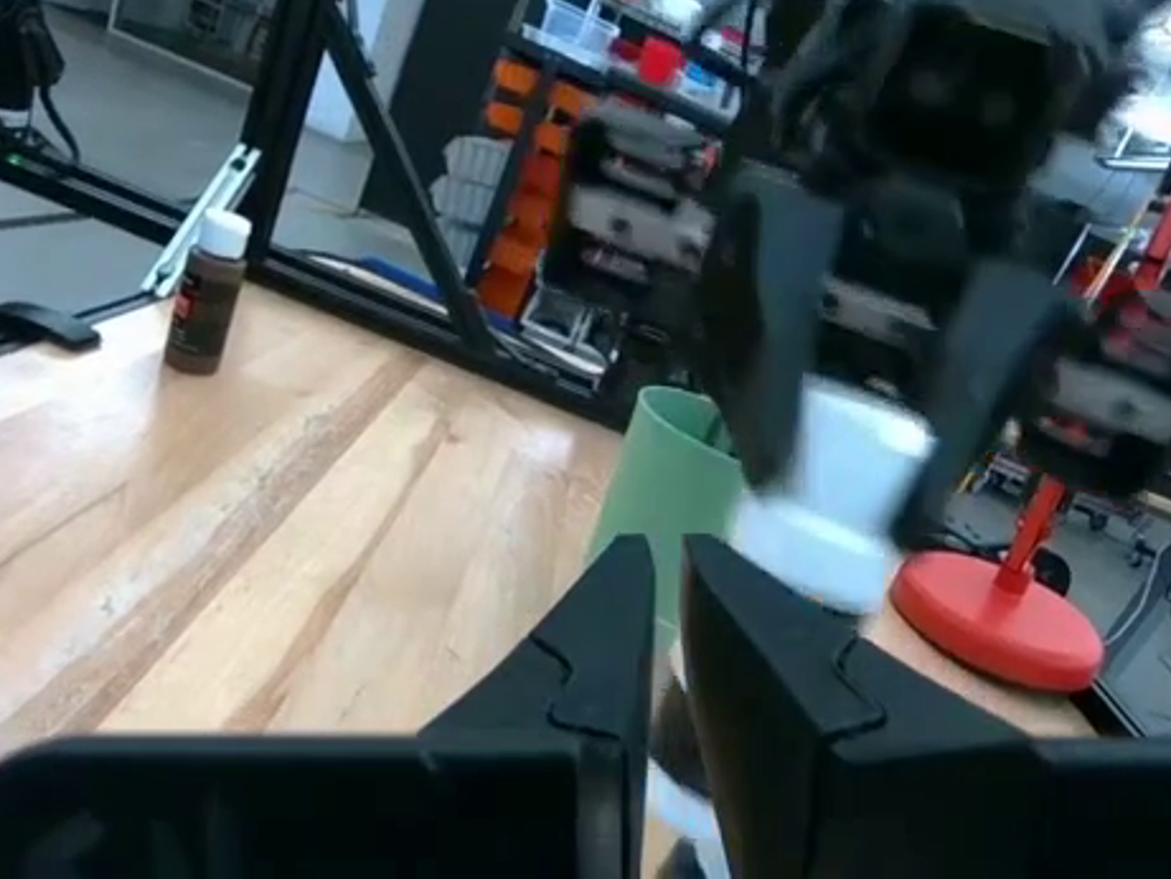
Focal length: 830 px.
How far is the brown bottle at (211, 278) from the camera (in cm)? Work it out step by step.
Physical span ~ 10.1 cm
Edges: (187, 372), (229, 213)
Span in the image = sqrt((229 - 187)**2 + (372 - 213)**2) = 164 px
Distance from the camera = focal length * physical span / span in the image = 830 * 10.1 / 164 = 51.1 cm
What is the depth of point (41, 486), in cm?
36.2
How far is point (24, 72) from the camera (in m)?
0.682
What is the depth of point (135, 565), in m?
0.342
